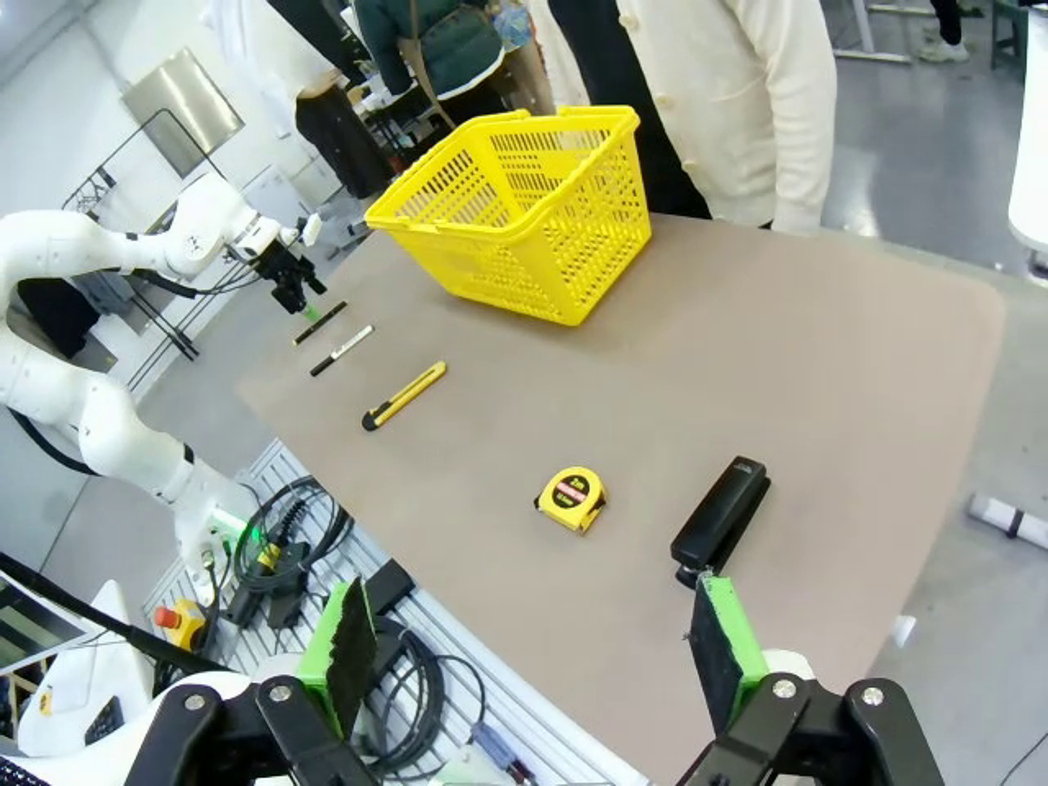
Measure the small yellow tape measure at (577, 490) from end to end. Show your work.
True size ≈ 6.0 cm
Edges: (557, 520), (592, 470)
Apparent size = √((592 - 557)² + (520 - 470)²) = 61 px
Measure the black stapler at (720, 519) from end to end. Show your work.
True size ≈ 12.0 cm
Edges: (680, 580), (759, 462)
Apparent size = √((759 - 680)² + (580 - 462)²) = 142 px
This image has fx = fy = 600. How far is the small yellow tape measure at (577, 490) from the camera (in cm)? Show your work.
Distance = focal length · true size / apparent size = 600 · 6.0 / 61 = 59.0 cm
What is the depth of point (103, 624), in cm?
54.9
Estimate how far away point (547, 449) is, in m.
0.651
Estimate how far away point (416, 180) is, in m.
0.849
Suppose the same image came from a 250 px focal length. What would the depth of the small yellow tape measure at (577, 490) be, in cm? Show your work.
Distance = focal length · true size / apparent size = 250 · 6.0 / 61 = 24.6 cm
